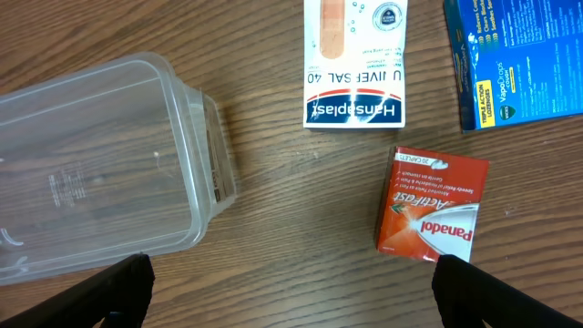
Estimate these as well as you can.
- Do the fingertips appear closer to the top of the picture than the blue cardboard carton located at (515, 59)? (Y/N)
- N
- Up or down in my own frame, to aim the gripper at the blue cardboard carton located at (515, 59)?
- up
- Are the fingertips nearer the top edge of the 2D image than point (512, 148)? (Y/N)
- N
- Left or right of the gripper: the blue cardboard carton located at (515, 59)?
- right
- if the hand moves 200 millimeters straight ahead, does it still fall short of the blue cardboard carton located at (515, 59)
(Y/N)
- N
